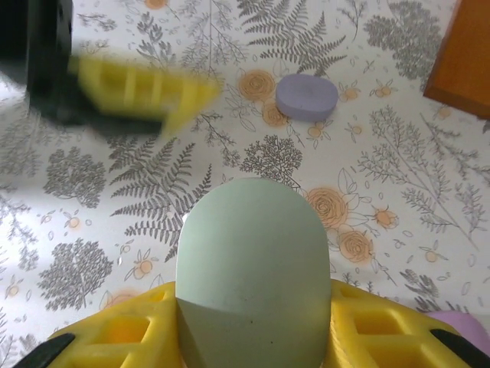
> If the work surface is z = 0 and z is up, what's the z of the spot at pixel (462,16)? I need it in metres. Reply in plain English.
Its height is 0.015 m.
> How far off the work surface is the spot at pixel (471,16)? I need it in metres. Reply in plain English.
Its height is 0.016 m.
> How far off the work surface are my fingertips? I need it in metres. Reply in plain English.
The tips are 0.165 m up.
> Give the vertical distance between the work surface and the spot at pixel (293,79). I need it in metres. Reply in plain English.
Its height is 0.025 m.
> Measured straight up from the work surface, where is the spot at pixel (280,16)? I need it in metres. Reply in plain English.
Its height is 0.000 m.
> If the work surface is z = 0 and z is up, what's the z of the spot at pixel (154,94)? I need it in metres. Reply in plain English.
It's 0.161 m up.
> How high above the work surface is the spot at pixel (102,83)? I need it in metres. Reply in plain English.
Its height is 0.167 m.
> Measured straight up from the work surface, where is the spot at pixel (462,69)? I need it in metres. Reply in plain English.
It's 0.016 m up.
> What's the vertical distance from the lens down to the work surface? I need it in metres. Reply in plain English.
It's 0.265 m up.
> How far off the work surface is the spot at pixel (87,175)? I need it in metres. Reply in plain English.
It's 0.000 m up.
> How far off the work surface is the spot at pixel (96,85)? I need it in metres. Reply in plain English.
It's 0.167 m up.
